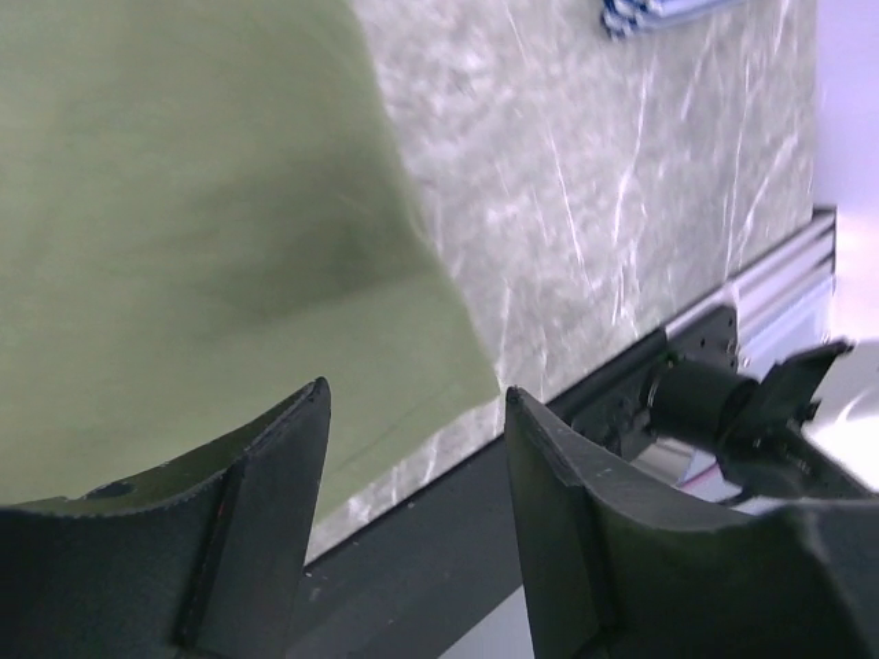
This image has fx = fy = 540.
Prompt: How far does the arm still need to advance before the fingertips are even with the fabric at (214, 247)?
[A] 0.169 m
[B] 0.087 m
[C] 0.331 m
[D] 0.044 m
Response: [B]

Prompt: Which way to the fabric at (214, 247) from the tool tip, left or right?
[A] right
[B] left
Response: [B]

